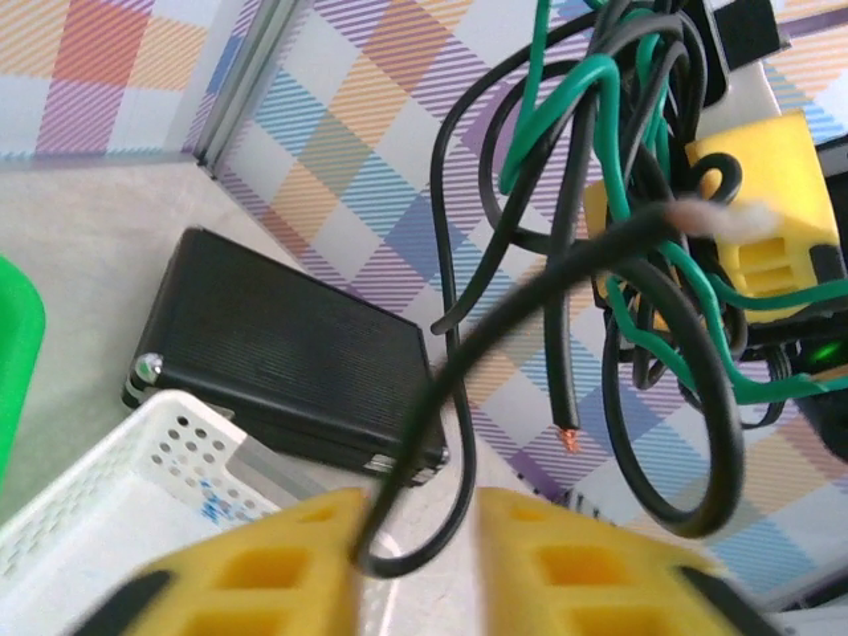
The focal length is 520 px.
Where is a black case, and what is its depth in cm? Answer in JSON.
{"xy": [313, 370], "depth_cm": 48.1}
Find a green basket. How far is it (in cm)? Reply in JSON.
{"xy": [21, 310], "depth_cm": 31.3}
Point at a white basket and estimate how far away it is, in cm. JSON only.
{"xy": [154, 489], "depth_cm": 38.2}
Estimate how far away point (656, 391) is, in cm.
66.4
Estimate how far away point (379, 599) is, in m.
0.352
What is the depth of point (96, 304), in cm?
46.6
